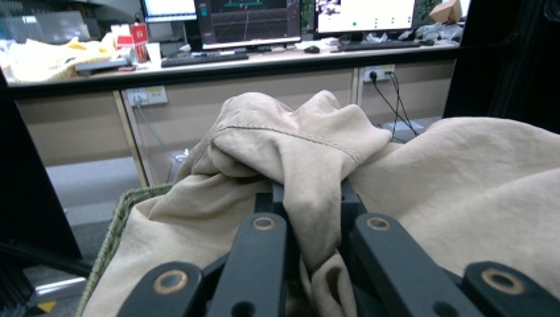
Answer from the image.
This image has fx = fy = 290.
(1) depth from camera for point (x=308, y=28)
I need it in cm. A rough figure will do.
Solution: It's roughly 160 centimeters from the lens.
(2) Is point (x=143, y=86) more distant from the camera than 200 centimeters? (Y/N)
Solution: N.
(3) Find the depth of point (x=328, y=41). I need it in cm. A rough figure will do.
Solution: Maybe 156 centimeters.
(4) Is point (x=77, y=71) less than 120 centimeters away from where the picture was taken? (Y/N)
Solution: N.
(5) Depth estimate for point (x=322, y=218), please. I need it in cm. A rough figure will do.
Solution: Point (x=322, y=218) sits about 8 centimeters away.
